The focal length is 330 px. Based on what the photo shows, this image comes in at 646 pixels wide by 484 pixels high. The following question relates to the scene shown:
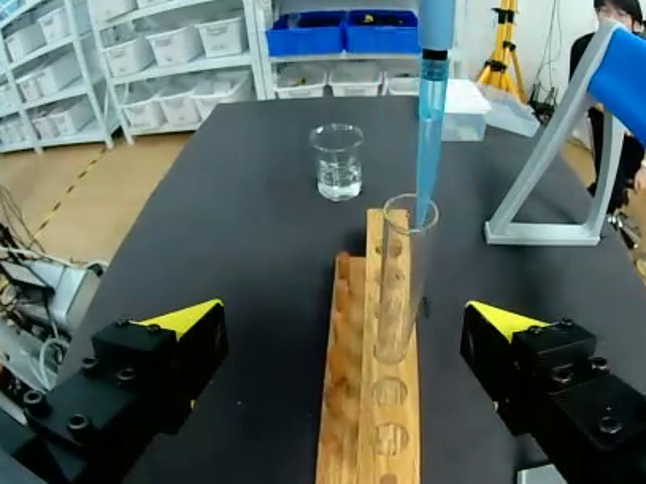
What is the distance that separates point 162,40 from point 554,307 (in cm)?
219.3

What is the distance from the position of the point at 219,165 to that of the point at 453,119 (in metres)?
0.389

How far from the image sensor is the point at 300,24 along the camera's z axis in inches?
69.91

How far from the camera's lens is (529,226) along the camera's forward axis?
0.353 metres

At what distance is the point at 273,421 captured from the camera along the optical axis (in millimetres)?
256

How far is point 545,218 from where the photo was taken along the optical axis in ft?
1.234

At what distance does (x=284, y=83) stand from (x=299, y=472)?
2082mm

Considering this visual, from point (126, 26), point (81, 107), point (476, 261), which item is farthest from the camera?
point (81, 107)

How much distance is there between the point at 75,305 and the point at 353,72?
191.9cm

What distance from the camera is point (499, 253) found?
0.349 metres

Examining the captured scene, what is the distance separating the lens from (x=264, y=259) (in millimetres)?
380

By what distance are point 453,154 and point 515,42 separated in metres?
2.117

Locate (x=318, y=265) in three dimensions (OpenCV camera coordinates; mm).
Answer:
(-5, 26, 369)

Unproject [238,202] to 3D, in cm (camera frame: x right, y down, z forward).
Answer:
(-11.7, -5.3, 45.3)

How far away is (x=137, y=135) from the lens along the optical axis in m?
2.248

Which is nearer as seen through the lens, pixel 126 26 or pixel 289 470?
pixel 289 470

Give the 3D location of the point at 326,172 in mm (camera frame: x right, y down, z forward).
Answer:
(4, -85, 405)

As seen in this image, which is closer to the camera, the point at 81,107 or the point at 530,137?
the point at 530,137

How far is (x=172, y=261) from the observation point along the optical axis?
38.8 centimetres

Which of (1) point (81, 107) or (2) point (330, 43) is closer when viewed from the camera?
(2) point (330, 43)

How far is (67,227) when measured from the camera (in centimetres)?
160.2

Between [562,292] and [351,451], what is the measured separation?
10.65 inches

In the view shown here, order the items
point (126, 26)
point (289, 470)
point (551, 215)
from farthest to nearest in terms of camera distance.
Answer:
point (126, 26)
point (551, 215)
point (289, 470)
